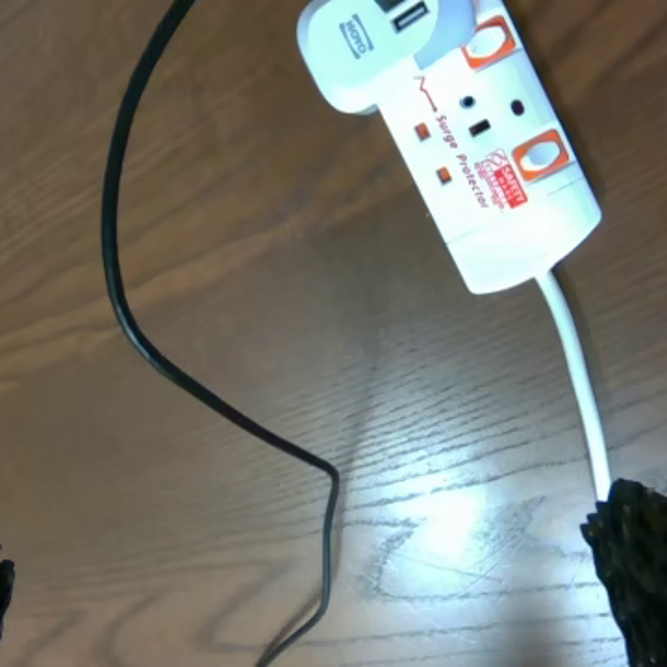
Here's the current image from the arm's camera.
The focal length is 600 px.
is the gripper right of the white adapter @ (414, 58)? no
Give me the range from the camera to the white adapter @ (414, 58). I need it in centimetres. It's 23.7cm away.
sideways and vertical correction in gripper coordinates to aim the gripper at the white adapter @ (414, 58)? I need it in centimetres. Move 5.4cm to the right and 7.1cm up.
